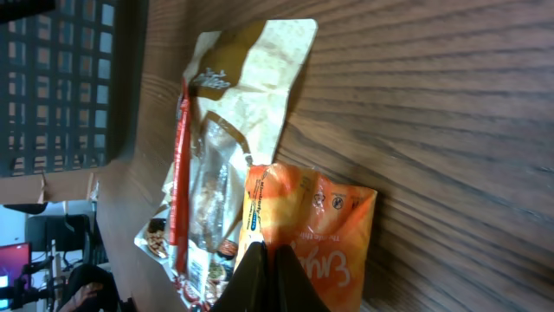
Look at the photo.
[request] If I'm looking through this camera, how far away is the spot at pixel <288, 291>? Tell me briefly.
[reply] Its depth is about 6.2 cm.
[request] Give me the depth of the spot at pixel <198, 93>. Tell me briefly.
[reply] 20.5 cm or so.
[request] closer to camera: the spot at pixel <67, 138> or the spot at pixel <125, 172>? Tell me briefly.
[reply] The spot at pixel <67, 138> is the nearer one.
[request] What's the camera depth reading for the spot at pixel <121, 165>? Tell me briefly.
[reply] It's 53.5 cm away.
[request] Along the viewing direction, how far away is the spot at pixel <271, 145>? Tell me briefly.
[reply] 17.8 cm.
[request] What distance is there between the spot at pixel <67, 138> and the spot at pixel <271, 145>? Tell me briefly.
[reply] Best guess: 35.9 cm.
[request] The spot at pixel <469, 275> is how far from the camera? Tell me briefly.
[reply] 10.0 cm.
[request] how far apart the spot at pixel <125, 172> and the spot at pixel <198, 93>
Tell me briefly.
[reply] approx 38.1 cm
